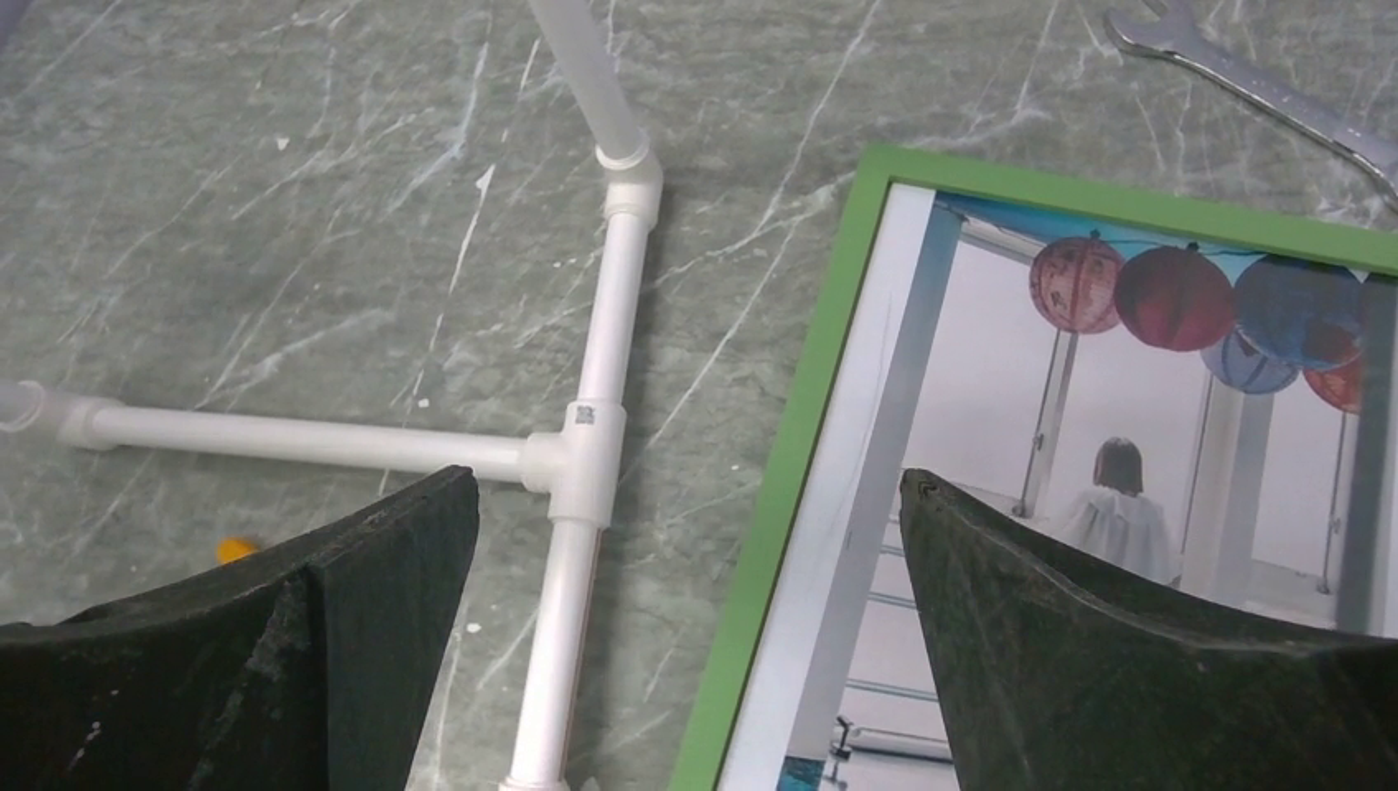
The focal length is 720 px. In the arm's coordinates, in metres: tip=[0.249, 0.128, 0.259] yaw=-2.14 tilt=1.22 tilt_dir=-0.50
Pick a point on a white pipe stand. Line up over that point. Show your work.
White pipe stand: at (566, 465)
Spot straight below the gripper: (782, 582)
Gap right in the picture ≈ -0.114 m
Gap up in the picture ≈ 0.061 m
Picture right, in the arm's axes = (cos(yaw), sin(yaw)) = (cos(-2.14), sin(-2.14)) = (-0.539, -0.842)
Picture up, in the arm's axes = (-sin(yaw), cos(yaw)) = (0.842, -0.539)
Move = gap right × picture right + gap up × picture up = -0.114 × (-0.539, -0.842) + 0.061 × (0.842, -0.539) = (0.113, 0.063) m
New position = tip + move = (0.249, 0.128) + (0.113, 0.063) = (0.362, 0.191) m
Length of the move = √(0.113² + 0.063²) = 0.129 m
Lined up before the move (within 0.02 m)? 0.129 ≥ 0.02, so no
